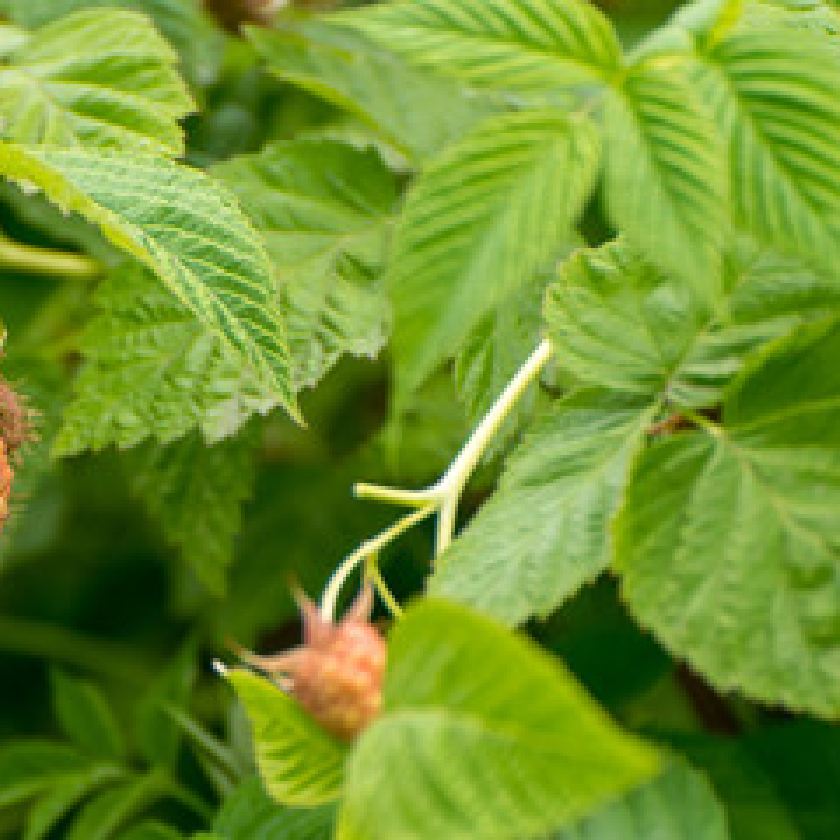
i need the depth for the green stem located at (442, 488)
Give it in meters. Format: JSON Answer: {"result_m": 0.314}
